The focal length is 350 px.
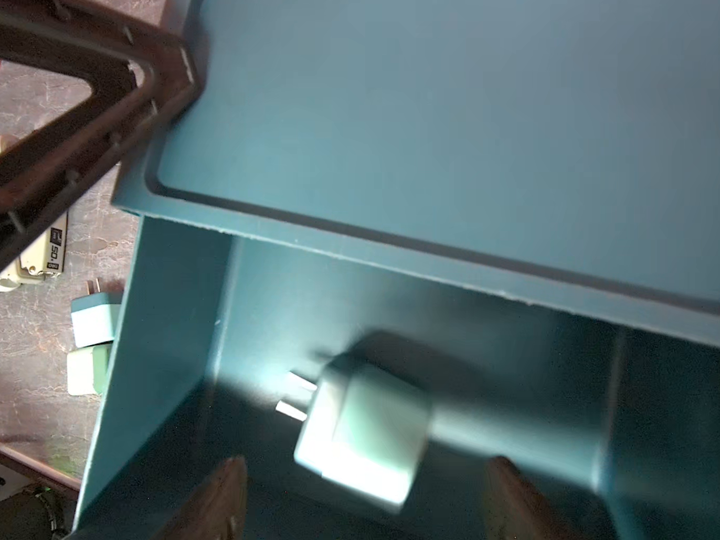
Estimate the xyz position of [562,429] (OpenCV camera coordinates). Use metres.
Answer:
(0.083, 0.061, 0.144)

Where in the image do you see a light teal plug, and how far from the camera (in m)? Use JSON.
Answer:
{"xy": [363, 429], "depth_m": 0.132}

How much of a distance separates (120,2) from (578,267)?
54.1cm

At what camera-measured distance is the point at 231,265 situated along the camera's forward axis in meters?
0.17

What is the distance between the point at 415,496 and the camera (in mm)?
151

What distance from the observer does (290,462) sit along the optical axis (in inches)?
6.37

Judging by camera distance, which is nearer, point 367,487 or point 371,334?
point 367,487

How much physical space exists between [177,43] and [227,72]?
0.01 meters

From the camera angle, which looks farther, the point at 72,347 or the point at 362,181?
the point at 72,347

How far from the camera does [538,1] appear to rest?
0.10 m

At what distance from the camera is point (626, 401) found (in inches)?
5.32

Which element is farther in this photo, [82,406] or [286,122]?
[82,406]

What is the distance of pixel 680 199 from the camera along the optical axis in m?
0.09

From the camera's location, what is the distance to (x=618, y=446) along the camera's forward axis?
0.443ft

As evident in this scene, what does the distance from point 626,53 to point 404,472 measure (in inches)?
5.42

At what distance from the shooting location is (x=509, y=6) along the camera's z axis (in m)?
0.10

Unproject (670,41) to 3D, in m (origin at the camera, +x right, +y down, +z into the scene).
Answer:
(0.078, -0.053, 0.090)

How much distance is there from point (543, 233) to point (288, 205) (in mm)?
69
